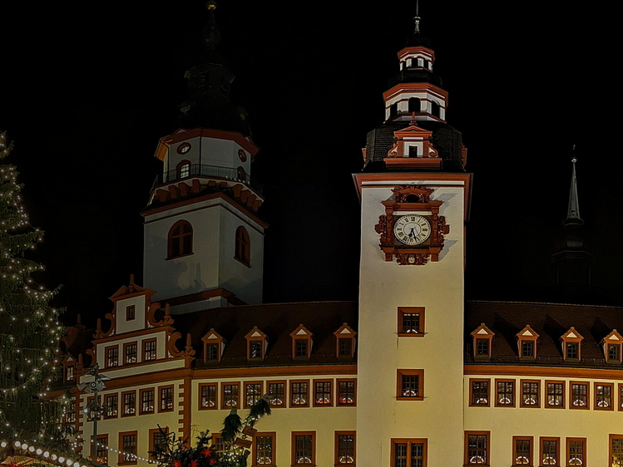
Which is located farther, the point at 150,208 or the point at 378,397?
the point at 150,208

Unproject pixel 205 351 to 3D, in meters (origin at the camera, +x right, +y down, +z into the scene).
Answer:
(-4.40, 4.91, 57.11)

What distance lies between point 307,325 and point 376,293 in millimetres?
4604

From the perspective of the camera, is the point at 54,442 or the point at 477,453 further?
the point at 477,453

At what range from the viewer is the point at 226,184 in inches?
2441

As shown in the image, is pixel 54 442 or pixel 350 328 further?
pixel 350 328

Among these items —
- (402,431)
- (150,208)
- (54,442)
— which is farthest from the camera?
(150,208)

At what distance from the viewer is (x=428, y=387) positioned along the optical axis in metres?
52.8

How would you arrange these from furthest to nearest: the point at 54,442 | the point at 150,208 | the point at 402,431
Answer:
the point at 150,208 → the point at 402,431 → the point at 54,442

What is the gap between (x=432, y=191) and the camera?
53657 millimetres

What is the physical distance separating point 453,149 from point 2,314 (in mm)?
26349

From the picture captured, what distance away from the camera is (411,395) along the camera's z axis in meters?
52.8

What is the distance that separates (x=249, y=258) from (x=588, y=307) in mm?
16103

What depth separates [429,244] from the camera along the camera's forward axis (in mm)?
53260

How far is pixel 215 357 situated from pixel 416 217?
406 inches

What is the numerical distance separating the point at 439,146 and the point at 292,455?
13694 millimetres

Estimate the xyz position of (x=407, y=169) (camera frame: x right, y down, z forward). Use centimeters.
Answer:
(374, -247, 5404)

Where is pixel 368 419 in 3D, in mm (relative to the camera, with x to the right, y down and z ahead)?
(2213, 7164, 52889)

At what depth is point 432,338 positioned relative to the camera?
53017 millimetres

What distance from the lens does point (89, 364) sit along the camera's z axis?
62.0m

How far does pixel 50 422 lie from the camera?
34.1m

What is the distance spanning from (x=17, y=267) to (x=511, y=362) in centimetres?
2548

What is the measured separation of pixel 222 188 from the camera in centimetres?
6160
